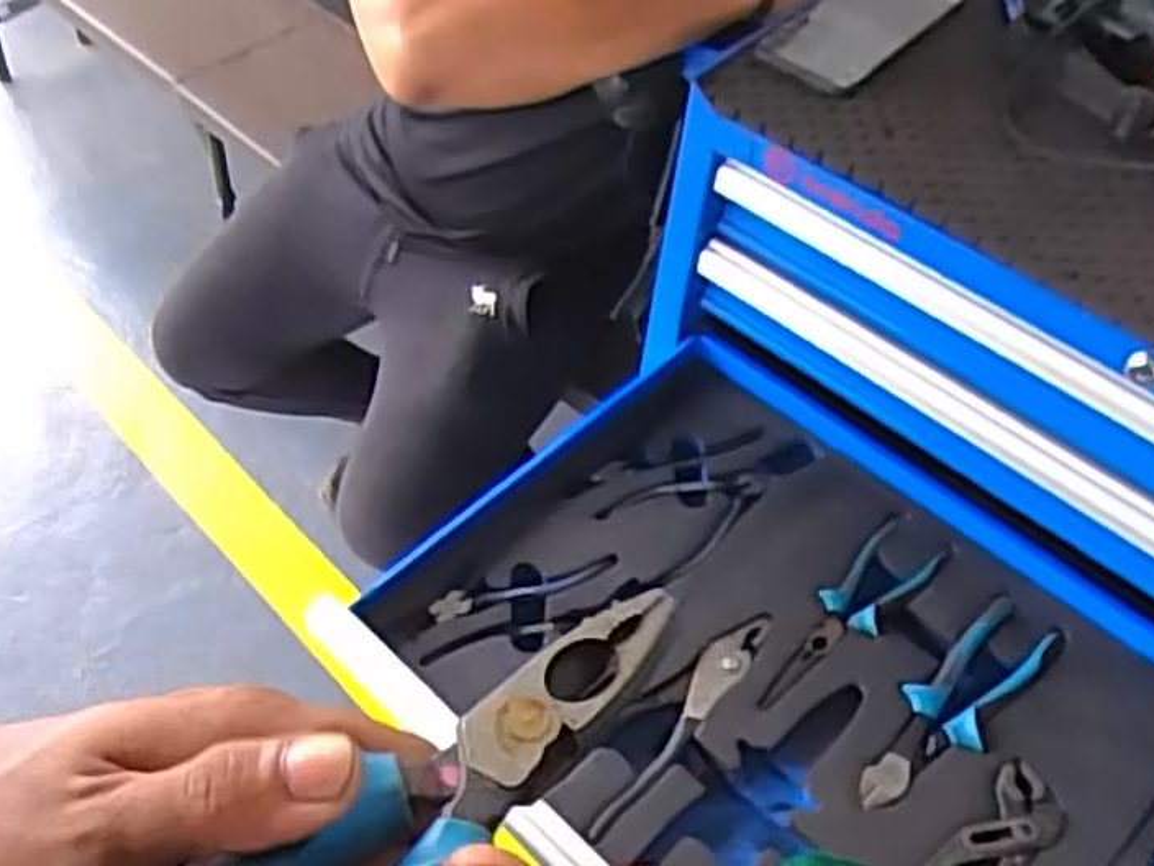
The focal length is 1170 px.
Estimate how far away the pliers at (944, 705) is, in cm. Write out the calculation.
Opposite edges: (1009, 600), (863, 808)
Real span across the view ~ 16.5 cm
Span in pixels = sqrt((1009 - 863)**2 + (808 - 600)**2) = 254 px
Depth = focal length * real span / span in pixels = 1170 * 16.5 / 254 = 76.0 cm
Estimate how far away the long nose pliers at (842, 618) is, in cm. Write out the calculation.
Opposite edges: (760, 706), (947, 552)
Real span across the view ~ 16.7 cm
Span in pixels = sqrt((947 - 760)**2 + (706 - 552)**2) = 242 px
Depth = focal length * real span / span in pixels = 1170 * 16.7 / 242 = 80.7 cm
